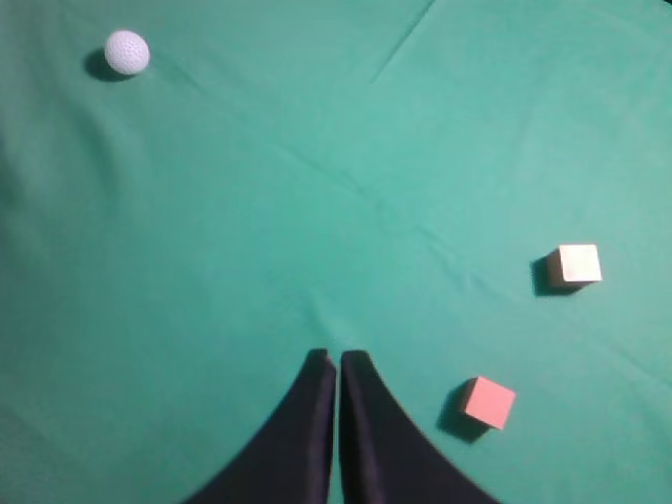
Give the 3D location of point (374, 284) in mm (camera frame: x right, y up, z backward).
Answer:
(32, -46, -460)

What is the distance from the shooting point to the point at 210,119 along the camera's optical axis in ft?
1.67

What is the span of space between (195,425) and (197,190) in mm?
207

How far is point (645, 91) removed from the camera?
0.52m

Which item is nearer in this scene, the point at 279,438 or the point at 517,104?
the point at 279,438

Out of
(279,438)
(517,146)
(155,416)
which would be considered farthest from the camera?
(517,146)

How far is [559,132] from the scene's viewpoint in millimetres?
507

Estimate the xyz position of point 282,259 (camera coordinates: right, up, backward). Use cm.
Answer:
(-5.0, -2.4, -46.5)

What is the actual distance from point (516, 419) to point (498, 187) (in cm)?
20.6

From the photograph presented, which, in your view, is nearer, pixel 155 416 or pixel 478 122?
pixel 155 416

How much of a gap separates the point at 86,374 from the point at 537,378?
37.7 centimetres

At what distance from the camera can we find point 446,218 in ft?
1.57

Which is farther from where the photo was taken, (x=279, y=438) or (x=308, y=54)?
(x=308, y=54)

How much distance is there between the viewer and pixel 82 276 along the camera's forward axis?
0.46m

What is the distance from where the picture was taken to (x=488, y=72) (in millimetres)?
529

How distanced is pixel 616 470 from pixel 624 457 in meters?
0.01

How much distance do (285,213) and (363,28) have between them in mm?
221

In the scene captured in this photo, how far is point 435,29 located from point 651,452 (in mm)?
437

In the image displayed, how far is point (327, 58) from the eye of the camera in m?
0.53

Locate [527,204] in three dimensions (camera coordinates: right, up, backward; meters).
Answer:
(0.177, 0.027, -0.484)

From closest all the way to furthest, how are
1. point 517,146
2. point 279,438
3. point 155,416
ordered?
point 279,438 → point 155,416 → point 517,146

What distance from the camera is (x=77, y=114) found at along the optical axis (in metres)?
0.51

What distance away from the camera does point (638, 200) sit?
0.48 meters
